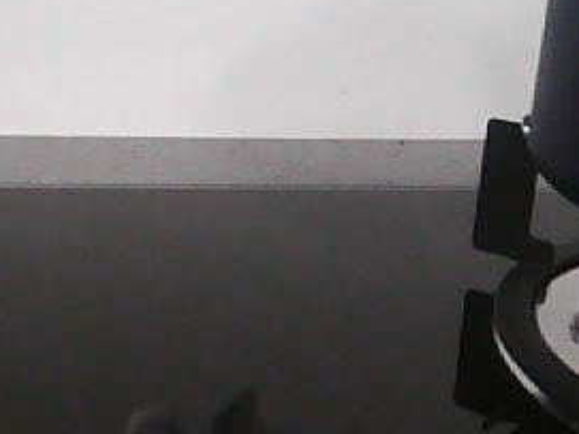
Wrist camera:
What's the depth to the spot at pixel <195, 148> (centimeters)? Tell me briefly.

That's 54.9 centimeters.

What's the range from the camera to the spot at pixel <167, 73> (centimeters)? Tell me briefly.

I'd estimate 55.5 centimeters.

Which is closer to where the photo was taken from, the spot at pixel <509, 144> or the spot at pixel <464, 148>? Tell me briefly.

That would be the spot at pixel <509, 144>.

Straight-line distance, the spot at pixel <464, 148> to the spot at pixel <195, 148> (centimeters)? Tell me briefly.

14.3 centimeters

